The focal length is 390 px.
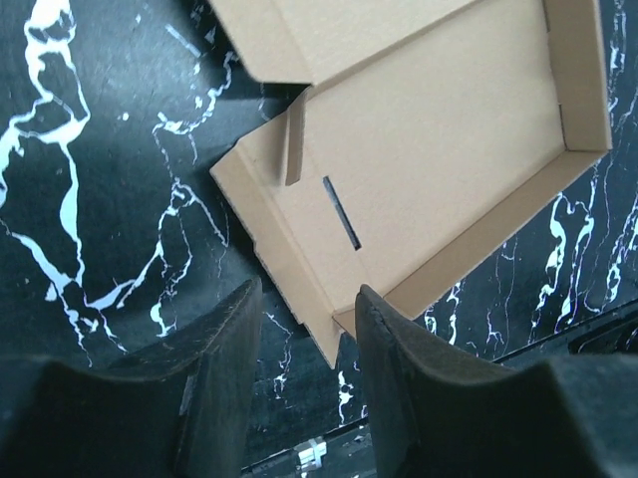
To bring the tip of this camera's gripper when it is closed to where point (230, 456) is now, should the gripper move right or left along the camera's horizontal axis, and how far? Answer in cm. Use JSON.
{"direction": "left", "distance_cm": 1.9}

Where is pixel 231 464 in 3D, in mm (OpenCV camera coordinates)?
(-21, 58, 100)

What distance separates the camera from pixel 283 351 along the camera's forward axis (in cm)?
23.1

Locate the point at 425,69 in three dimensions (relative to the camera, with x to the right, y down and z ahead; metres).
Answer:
(0.066, -0.100, 0.225)

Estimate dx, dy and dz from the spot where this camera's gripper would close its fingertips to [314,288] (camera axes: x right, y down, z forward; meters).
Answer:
(0.003, 0.008, 0.073)

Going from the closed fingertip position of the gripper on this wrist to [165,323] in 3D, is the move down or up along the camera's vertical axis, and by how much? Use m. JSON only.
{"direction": "down", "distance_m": 0.022}

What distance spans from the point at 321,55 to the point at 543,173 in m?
0.210

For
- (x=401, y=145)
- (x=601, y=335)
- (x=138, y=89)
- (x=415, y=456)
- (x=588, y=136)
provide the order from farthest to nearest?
1. (x=601, y=335)
2. (x=588, y=136)
3. (x=401, y=145)
4. (x=138, y=89)
5. (x=415, y=456)

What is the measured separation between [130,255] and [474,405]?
16.9 cm

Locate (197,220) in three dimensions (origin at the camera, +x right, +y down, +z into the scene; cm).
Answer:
(-5.5, -1.0, 19.0)

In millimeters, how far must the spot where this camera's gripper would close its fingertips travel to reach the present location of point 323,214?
77

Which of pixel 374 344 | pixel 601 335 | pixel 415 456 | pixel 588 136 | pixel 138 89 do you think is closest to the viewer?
pixel 415 456

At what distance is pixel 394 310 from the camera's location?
111 millimetres

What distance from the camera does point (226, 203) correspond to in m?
0.194

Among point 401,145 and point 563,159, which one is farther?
point 563,159

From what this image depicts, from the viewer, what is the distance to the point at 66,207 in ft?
0.536

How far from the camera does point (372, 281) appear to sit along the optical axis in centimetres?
24.5

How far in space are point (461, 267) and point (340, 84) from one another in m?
0.135

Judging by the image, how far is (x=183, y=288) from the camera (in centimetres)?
19.5

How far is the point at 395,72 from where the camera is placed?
0.713 feet

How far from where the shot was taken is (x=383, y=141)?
0.737ft

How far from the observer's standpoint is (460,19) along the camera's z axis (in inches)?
9.00

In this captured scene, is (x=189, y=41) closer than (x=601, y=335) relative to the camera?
Yes

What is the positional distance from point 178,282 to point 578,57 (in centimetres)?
29.0

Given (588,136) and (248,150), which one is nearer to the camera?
(248,150)

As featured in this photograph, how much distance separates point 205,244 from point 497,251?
0.221 m

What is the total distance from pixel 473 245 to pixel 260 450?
0.625 ft
